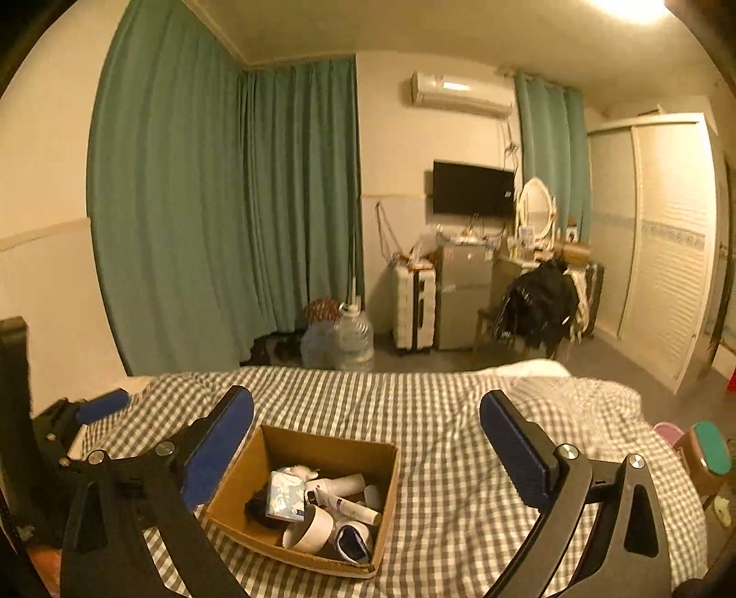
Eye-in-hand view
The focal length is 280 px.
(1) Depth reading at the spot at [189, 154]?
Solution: approximately 110.3 cm
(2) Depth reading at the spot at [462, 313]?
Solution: approximately 191.7 cm
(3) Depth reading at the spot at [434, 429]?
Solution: approximately 45.0 cm
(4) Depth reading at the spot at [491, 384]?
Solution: approximately 56.2 cm
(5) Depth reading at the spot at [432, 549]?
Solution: approximately 25.5 cm
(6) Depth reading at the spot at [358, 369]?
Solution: approximately 173.7 cm
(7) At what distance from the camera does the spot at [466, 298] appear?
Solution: approximately 188.7 cm
